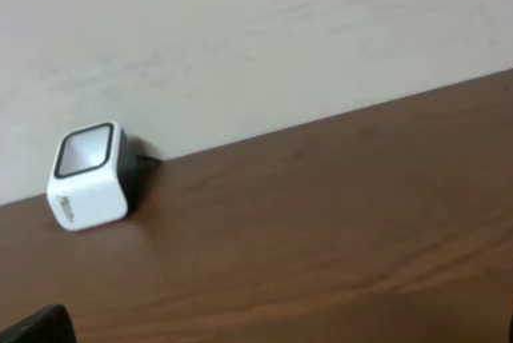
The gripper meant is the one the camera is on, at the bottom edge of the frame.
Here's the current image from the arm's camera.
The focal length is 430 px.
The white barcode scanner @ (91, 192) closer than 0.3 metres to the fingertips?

no

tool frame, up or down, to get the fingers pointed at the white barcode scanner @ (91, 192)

down

